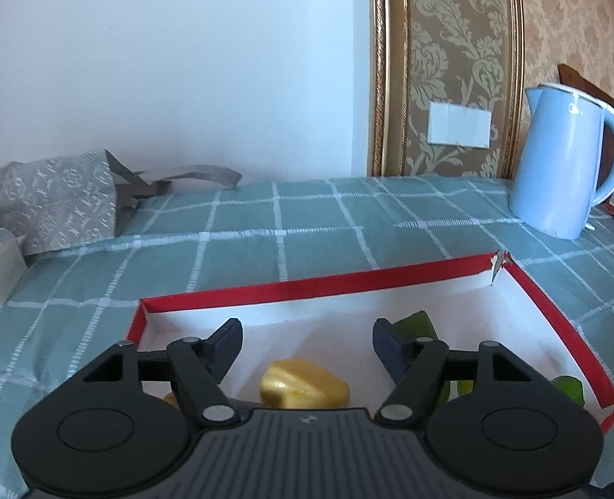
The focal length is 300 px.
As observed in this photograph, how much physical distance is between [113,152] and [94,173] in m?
0.322

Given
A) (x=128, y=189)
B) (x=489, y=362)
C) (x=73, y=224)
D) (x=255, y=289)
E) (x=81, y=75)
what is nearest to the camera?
(x=489, y=362)

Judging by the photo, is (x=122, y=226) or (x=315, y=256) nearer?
(x=315, y=256)

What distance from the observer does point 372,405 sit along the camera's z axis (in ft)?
0.545

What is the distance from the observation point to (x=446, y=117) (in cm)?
54.5

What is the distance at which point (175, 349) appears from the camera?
0.088m

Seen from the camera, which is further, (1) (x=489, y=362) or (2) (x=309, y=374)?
(2) (x=309, y=374)

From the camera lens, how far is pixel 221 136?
0.588 meters

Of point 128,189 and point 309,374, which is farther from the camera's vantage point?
point 128,189

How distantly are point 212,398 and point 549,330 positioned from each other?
24.9 cm

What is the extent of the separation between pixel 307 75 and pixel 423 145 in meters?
0.281

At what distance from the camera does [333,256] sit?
31.4cm

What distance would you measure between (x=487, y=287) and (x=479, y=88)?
1.713 feet

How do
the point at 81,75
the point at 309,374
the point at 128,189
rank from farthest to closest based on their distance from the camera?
the point at 81,75 → the point at 128,189 → the point at 309,374

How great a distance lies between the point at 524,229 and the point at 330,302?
34.2 cm

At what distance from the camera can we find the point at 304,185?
0.480 m

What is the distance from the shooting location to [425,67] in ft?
1.602

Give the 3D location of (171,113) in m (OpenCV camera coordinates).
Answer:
(-0.284, -0.284, 0.542)

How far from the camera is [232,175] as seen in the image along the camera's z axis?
1.547 feet

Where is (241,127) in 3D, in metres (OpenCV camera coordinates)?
(-0.138, -0.254, 0.586)

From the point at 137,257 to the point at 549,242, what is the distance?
1.797 ft

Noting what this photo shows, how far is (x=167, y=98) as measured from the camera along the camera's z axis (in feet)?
1.719

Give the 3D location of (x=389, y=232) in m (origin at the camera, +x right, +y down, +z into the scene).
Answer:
(0.098, -0.020, 0.353)
